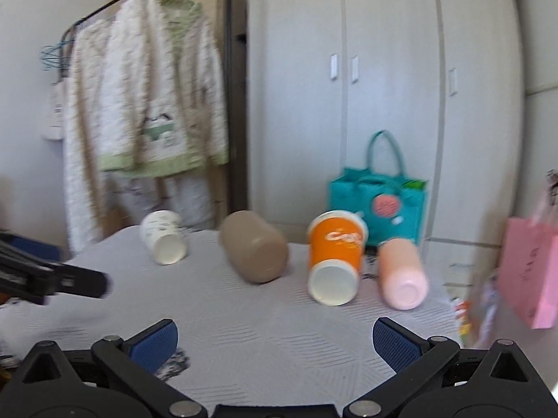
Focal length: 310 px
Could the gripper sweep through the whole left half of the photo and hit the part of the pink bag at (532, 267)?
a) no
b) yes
a

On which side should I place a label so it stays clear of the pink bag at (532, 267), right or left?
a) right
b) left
b

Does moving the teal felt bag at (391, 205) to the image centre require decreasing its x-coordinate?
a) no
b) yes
b

